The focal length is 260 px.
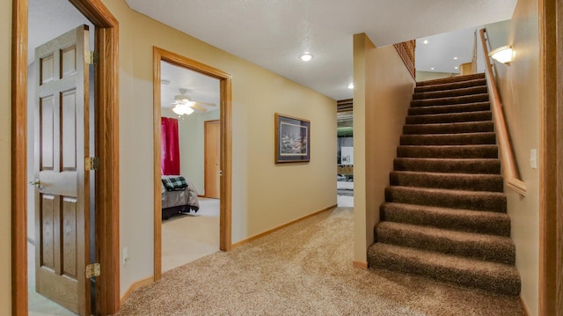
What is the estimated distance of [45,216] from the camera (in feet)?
6.61

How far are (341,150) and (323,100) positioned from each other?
935cm

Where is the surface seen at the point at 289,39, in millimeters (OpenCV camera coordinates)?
(86, -1228, 2709)

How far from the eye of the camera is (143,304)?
1.98 m

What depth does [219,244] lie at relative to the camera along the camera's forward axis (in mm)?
3264

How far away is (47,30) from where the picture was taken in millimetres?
2391

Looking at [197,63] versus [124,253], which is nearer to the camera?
[124,253]

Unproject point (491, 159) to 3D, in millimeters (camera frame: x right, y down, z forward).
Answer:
(2482, 21, 3100)

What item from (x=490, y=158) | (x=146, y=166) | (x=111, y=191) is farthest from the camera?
(x=490, y=158)

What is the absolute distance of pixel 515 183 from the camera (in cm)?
199

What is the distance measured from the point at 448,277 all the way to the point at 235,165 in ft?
7.99

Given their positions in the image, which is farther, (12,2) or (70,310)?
(70,310)

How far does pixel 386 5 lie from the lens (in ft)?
6.98

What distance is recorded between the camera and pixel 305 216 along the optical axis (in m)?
4.58

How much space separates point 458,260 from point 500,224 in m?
0.58

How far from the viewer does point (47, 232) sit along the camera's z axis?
2.01 m

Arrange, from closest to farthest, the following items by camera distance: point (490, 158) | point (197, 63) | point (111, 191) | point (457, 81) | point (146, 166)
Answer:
point (111, 191)
point (146, 166)
point (197, 63)
point (490, 158)
point (457, 81)

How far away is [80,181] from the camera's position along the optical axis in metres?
1.79

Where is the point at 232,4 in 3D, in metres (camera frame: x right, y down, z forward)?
(-0.39, -1.23, 2.11)

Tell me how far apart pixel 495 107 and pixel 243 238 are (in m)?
3.29

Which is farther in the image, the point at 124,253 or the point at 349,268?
the point at 349,268

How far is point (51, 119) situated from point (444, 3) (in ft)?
10.4

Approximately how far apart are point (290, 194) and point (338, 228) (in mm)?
898
